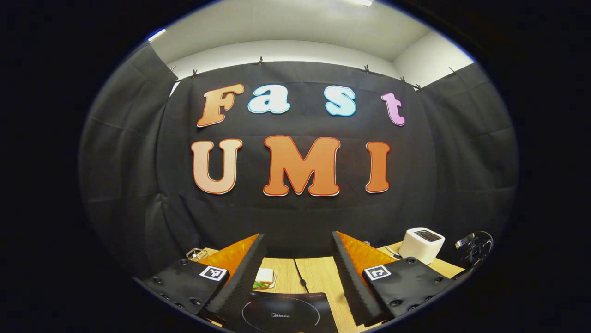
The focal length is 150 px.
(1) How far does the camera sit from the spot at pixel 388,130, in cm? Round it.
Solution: 68 cm, roughly.
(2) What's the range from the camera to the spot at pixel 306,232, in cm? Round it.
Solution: I'd estimate 60 cm.
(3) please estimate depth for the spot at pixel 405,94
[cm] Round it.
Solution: Looks like 76 cm.
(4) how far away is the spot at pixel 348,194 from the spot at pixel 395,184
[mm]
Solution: Roughly 292 mm.
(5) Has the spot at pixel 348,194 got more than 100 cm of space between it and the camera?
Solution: nope
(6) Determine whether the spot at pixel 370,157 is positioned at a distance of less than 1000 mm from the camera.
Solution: yep
